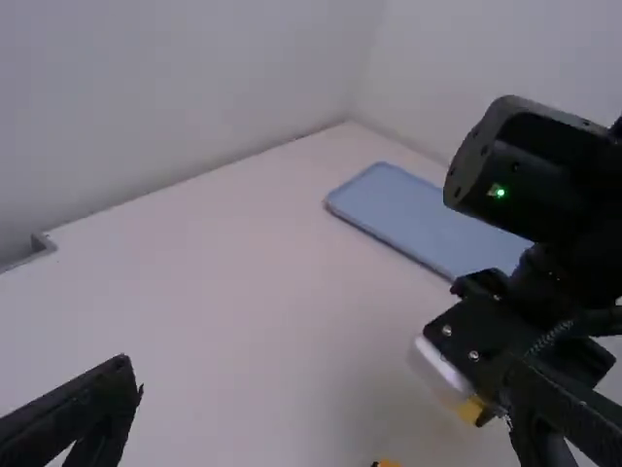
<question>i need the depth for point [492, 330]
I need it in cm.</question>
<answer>22.9 cm, roughly.</answer>
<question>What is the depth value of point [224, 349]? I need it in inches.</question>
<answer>Close to 13.6 in.</answer>
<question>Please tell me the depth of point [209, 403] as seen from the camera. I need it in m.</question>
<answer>It's roughly 0.301 m from the lens.</answer>
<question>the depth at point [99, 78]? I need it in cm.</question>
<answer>It's about 38.4 cm away.</answer>
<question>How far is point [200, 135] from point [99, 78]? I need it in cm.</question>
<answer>Roughly 17.6 cm in a straight line.</answer>
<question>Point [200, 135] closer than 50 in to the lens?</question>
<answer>Yes</answer>
